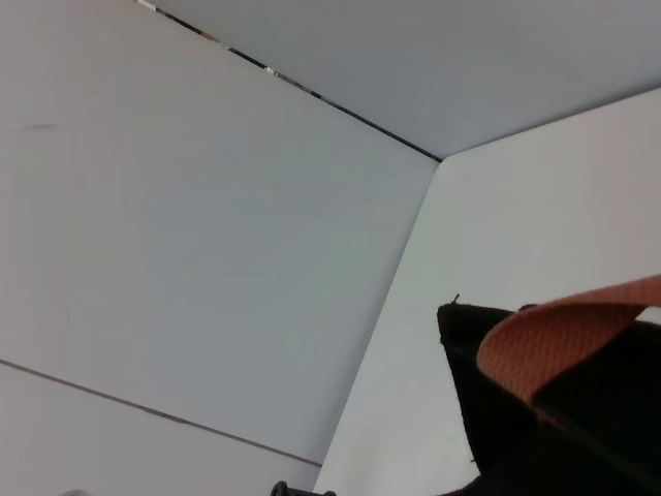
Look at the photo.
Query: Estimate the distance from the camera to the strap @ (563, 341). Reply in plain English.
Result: The depth is 18.0 cm.
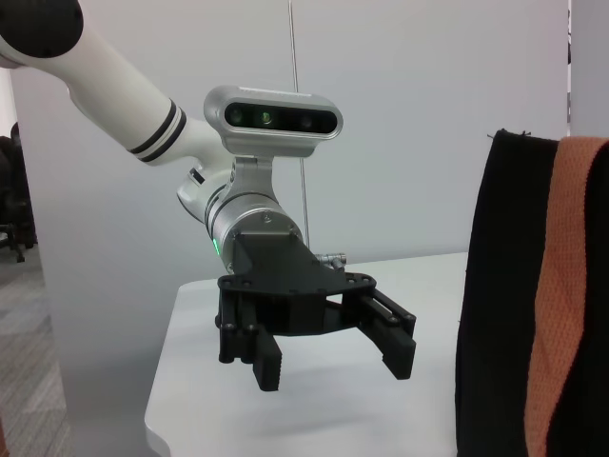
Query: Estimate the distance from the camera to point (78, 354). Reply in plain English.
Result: The depth is 84.8 cm.
